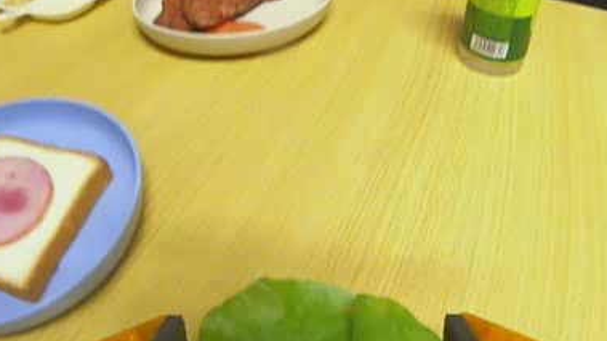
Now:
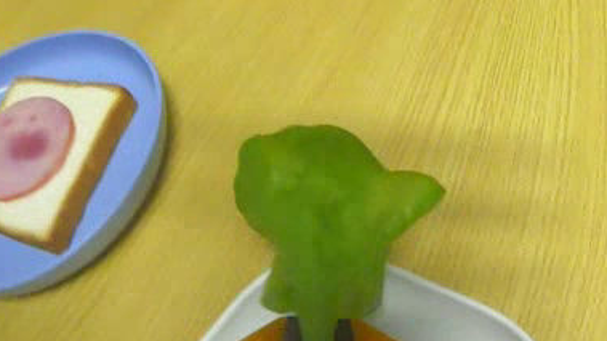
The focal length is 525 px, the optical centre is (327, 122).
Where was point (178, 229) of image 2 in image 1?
[145, 293]
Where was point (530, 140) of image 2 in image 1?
[468, 229]
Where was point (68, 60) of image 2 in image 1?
[48, 124]
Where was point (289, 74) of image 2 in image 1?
[253, 159]
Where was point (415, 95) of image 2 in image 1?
[367, 186]
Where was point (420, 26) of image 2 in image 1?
[375, 123]
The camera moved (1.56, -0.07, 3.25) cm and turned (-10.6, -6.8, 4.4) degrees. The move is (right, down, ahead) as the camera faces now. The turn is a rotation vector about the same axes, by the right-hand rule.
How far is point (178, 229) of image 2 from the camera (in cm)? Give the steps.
Same point in image 1: (145, 293)
Lens distortion: too large to triangulate
Estimated depth: about 25.0 cm
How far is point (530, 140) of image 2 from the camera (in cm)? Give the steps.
Same point in image 1: (468, 229)
Lens distortion: too large to triangulate
Estimated depth: about 25.9 cm
